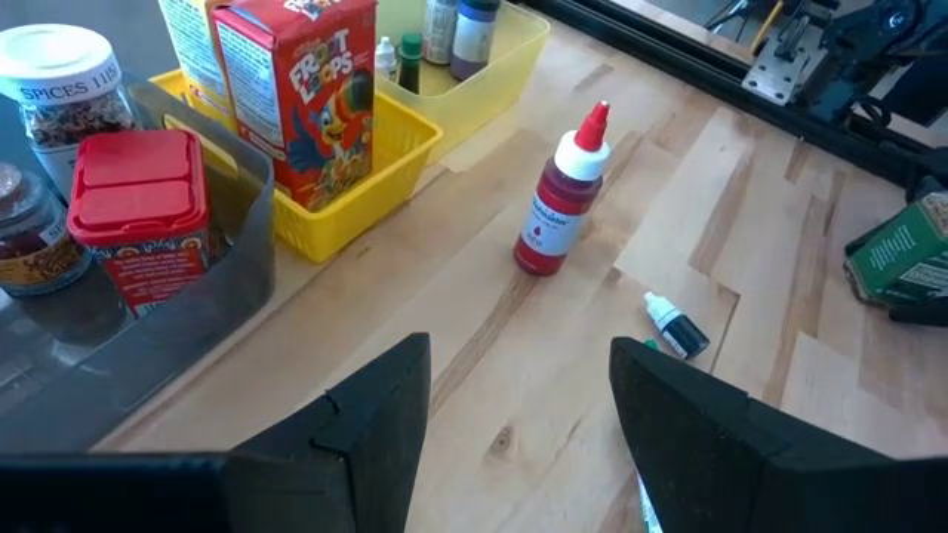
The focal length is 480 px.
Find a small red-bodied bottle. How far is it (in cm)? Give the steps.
Pixel: (571, 179)
Edges: (540, 175), (593, 199)
Size in pixels = √((593 − 540)² + (199 − 175)²) = 58 px
Physical size ≈ 3.3 cm
Distance from the camera = focal length × physical size ÷ size in pixels = 480 × 3.3 ÷ 58 = 27.3 cm
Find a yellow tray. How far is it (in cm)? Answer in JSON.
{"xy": [317, 231], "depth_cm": 25.6}
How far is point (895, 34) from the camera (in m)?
0.415
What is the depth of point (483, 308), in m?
0.296
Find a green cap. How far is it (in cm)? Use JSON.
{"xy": [409, 51], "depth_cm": 35.5}
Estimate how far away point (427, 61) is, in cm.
45.7
